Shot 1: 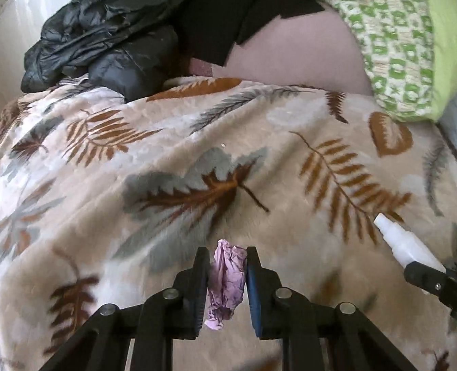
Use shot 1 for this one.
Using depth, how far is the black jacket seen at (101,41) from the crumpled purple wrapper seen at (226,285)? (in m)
About 0.388 m.
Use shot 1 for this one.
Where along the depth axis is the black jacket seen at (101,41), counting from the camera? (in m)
About 0.237 m.
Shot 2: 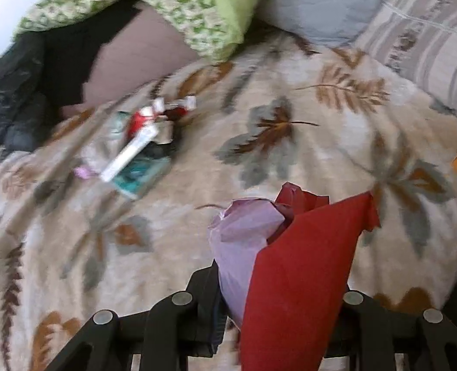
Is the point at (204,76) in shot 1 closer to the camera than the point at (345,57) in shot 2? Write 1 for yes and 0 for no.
1
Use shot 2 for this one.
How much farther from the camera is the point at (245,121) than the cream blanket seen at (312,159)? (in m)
About 0.086 m.
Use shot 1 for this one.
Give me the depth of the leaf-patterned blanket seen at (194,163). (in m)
About 0.217 m.
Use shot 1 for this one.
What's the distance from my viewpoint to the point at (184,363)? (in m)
About 0.103 m.
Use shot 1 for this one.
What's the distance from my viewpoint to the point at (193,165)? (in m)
About 0.216 m.
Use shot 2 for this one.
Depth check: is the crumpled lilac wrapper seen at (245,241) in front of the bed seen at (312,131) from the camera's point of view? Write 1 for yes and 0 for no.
1
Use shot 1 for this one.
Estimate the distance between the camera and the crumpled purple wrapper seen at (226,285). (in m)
About 0.101 m.
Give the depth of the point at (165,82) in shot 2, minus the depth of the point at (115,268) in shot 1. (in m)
0.439 m.
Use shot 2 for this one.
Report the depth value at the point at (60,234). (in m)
About 0.328 m.
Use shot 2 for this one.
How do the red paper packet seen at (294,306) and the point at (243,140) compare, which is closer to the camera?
The red paper packet seen at (294,306).
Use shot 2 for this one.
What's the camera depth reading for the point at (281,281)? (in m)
About 0.072 m.
